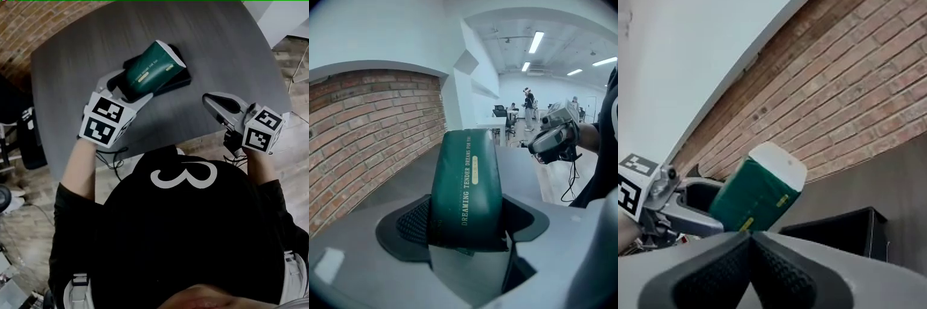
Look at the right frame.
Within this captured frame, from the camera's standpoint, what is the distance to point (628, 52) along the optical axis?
4.103 feet

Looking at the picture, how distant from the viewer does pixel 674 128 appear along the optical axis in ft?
3.82

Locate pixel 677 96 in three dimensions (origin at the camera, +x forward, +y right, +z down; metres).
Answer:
(1.013, -0.618, -0.383)

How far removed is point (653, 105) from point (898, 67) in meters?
1.62

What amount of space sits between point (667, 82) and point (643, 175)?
3.682 ft

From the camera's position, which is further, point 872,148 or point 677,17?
point 677,17

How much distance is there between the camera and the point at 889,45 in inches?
19.56

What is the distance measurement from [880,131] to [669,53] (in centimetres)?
124.9

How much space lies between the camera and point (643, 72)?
1.19 m

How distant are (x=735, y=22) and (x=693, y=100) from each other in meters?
0.50

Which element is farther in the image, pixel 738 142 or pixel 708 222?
pixel 738 142

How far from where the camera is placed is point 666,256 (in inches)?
2.50

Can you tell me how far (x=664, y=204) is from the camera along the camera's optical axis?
21.1 centimetres

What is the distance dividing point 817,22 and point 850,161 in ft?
1.90

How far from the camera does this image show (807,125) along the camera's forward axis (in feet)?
2.54

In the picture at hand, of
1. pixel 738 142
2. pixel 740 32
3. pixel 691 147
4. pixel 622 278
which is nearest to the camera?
pixel 622 278

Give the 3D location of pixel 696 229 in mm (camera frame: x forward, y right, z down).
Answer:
(207, -99, 100)

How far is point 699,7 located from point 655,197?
95.8cm

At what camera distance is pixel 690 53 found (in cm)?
82.4

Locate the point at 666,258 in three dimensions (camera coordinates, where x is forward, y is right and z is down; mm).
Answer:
(61, -45, 46)

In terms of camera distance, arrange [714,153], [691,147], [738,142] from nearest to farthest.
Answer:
[738,142], [714,153], [691,147]

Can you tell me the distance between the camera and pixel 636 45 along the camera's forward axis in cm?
112.1

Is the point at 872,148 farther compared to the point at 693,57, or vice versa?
the point at 693,57
